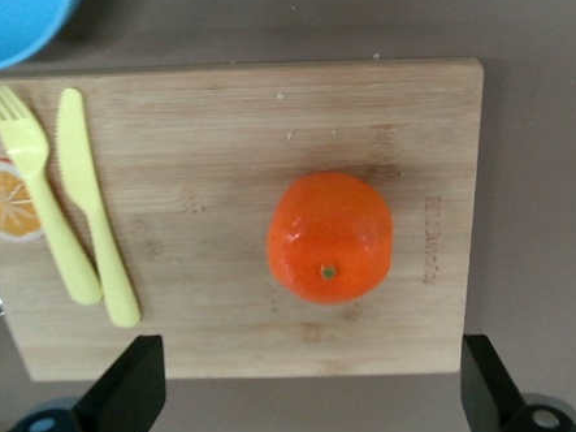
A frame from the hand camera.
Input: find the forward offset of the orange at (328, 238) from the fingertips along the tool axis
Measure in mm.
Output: 99
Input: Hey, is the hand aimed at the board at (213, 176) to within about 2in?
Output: no
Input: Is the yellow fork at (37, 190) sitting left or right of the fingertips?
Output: left
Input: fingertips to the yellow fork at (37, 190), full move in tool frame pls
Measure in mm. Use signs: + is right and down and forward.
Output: [-179, -28, 144]
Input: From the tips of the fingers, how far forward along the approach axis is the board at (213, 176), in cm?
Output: 15.0
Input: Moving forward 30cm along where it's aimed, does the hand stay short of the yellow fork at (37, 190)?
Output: no
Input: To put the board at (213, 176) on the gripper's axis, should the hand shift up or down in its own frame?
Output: up
